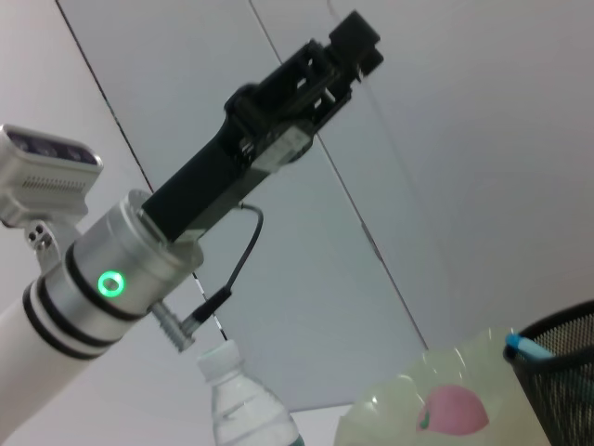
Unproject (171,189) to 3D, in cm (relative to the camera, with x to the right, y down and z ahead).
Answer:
(-7.5, -2.0, 31.9)

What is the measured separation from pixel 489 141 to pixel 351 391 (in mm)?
410

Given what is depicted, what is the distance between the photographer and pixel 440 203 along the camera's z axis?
568mm

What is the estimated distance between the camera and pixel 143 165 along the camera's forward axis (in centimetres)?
94.4

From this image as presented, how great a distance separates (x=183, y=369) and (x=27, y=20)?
2.027 feet

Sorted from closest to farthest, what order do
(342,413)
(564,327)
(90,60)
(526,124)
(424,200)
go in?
(564,327)
(526,124)
(424,200)
(342,413)
(90,60)

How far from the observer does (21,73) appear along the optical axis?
0.891 meters

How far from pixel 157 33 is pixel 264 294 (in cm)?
40.0

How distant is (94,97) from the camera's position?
94.9 centimetres

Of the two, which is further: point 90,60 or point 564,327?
point 90,60

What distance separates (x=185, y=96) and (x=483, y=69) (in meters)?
0.447

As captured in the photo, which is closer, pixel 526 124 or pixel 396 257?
pixel 526 124

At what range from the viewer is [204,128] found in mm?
793

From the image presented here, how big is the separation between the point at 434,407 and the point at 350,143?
28.8 cm

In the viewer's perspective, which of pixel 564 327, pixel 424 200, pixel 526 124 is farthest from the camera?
pixel 424 200

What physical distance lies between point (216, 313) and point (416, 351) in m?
0.397

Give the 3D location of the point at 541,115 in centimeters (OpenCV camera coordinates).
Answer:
(19.9, -9.1, 47.4)

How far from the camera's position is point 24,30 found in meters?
0.914

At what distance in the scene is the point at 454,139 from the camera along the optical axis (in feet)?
1.752

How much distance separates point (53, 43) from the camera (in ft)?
3.072

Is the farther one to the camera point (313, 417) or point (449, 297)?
point (313, 417)

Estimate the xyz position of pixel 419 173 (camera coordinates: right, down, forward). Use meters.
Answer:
(0.118, -0.052, 0.573)

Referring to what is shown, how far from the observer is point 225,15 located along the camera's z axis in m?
0.688
